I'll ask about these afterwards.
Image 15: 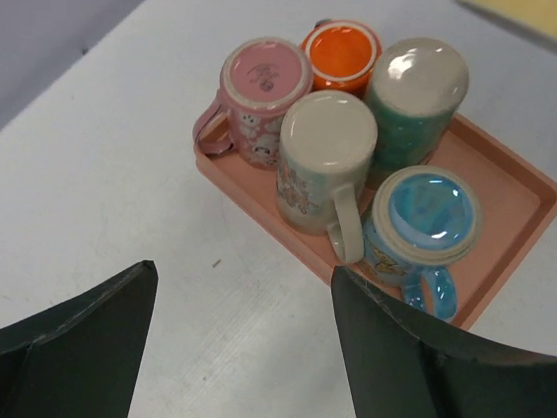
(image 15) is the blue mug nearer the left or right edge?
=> right
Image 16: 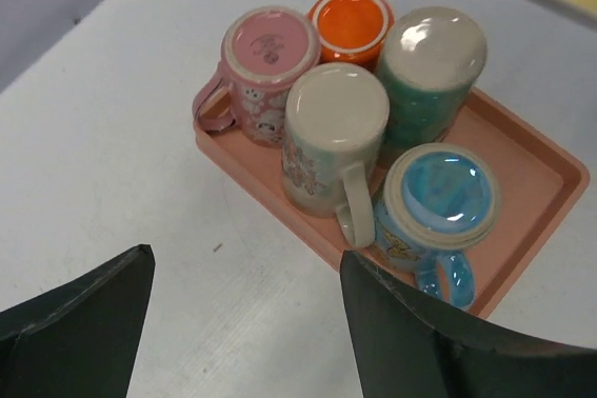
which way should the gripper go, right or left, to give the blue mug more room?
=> left
